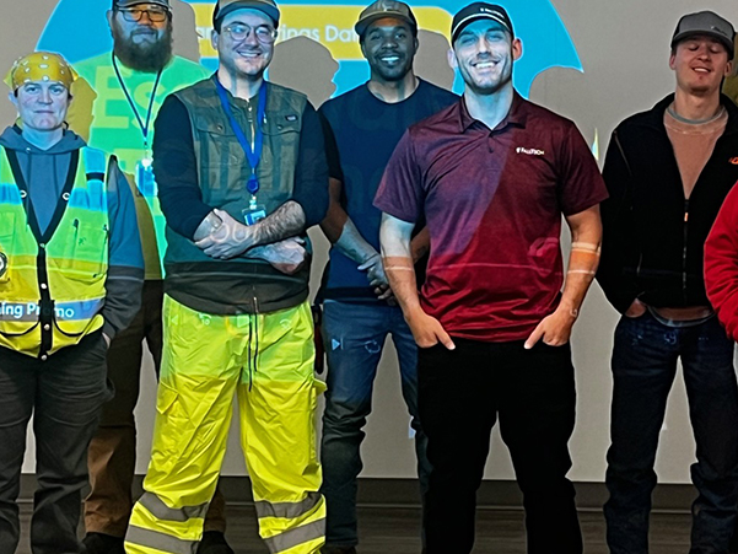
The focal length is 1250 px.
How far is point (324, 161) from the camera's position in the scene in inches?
145

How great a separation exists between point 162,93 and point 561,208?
5.54 feet

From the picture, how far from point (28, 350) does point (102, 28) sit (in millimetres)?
1839

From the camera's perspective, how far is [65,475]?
12.2ft

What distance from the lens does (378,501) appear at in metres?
5.13

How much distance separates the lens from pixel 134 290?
3683 mm

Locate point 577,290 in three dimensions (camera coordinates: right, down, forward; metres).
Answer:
(0.57, 0.04, 3.35)

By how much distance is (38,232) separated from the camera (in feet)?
11.7

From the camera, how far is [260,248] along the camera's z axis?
359 cm

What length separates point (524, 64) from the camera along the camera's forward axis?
16.1 ft

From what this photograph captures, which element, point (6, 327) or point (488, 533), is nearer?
point (6, 327)

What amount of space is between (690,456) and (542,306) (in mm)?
1939

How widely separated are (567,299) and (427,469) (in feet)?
3.08

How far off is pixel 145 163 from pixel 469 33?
163 cm

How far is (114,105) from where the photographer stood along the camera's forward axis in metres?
4.53

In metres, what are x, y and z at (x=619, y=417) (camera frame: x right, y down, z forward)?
(0.75, 0.42, 3.69)

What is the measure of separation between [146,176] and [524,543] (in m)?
1.91

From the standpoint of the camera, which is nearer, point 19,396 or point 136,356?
point 19,396

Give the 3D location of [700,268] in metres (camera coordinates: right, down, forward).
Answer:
(0.96, -0.03, 3.55)

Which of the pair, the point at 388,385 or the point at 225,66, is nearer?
the point at 225,66

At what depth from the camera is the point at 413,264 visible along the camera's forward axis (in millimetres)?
3487
